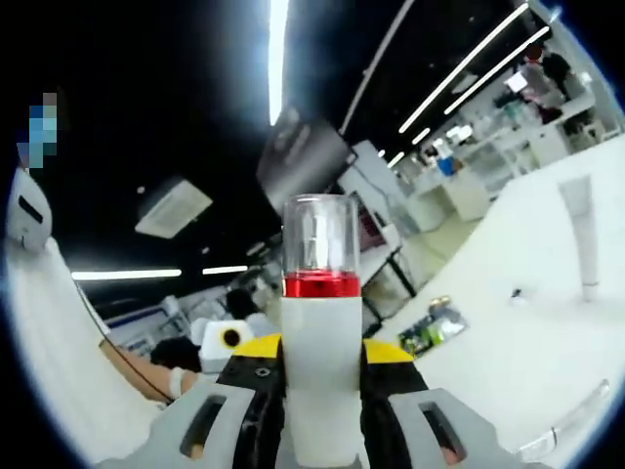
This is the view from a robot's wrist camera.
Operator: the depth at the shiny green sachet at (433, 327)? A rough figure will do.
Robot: 37 cm
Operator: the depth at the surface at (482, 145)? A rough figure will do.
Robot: 122 cm
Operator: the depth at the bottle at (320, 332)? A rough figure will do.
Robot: 8 cm
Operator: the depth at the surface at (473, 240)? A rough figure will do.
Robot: 57 cm
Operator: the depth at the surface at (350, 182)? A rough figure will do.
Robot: 447 cm
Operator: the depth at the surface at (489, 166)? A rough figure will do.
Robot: 131 cm
